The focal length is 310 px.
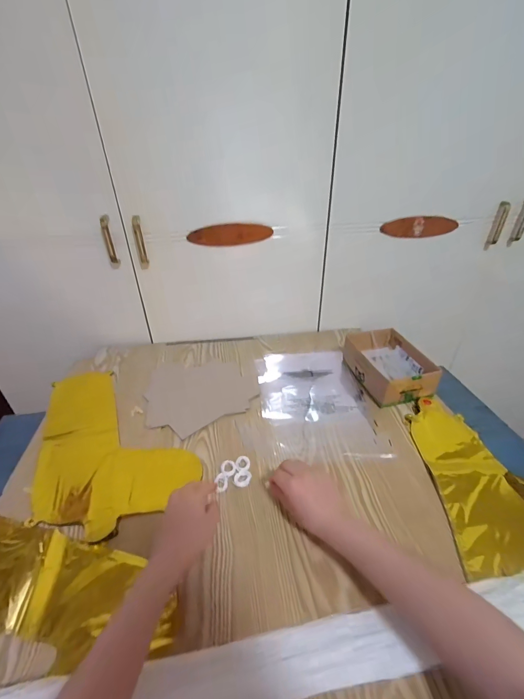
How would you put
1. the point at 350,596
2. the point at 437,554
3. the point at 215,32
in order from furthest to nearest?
the point at 215,32
the point at 437,554
the point at 350,596

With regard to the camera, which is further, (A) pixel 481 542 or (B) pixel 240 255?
(B) pixel 240 255

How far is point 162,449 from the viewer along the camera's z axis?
0.56 metres

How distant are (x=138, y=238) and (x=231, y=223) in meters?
0.21

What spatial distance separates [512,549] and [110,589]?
0.52 metres

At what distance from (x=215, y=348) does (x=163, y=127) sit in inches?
19.31

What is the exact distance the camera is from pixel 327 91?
61.2 centimetres

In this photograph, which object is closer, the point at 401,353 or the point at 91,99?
the point at 91,99

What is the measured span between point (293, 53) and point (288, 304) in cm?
50.2

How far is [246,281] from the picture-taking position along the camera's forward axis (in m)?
0.81

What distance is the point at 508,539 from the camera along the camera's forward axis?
17.10 inches

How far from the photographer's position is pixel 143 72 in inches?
22.89

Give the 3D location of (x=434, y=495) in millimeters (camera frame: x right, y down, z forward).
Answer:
(264, 223, 481)

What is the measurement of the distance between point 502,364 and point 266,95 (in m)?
1.41

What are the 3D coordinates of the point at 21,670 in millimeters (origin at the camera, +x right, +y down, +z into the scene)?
(-250, 333, 327)

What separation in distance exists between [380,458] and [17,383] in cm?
100.0

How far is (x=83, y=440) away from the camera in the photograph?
1.861 ft

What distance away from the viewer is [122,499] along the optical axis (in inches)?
18.69

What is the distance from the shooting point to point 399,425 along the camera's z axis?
0.60 meters

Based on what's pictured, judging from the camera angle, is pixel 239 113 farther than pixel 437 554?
Yes

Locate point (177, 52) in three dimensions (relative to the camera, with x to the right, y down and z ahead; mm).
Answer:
(-156, -546, 578)

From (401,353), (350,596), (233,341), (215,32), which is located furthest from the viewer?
(233,341)

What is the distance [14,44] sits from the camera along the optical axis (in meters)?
0.50
